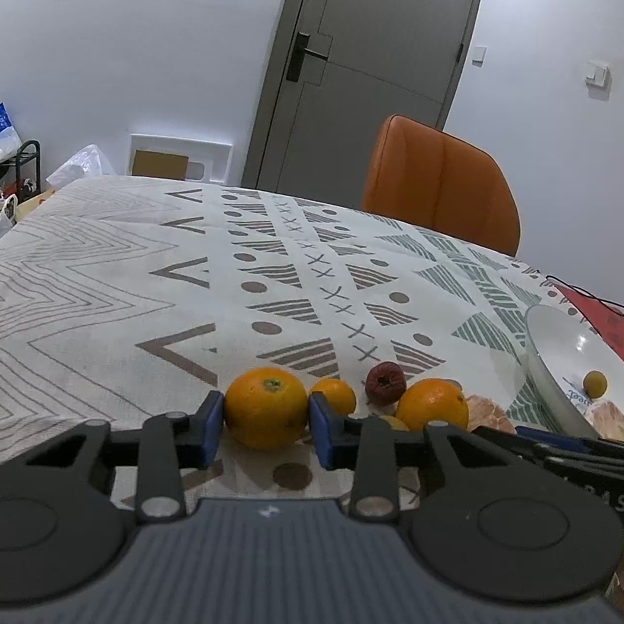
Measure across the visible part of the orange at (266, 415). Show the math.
Real size ≈ 3.3 cm
Opposite edges: (266, 367), (266, 449)
Size in the image = 449 - 367 = 82 px
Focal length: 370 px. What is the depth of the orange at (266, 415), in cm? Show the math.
Depth = focal length * real size / size in the image = 370 * 3.3 / 82 = 14.9 cm
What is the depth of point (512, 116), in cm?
102.7
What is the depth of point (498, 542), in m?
0.043
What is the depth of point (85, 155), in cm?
126.0
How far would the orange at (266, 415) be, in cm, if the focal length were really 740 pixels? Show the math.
Depth = focal length * real size / size in the image = 740 * 3.3 / 82 = 29.8 cm
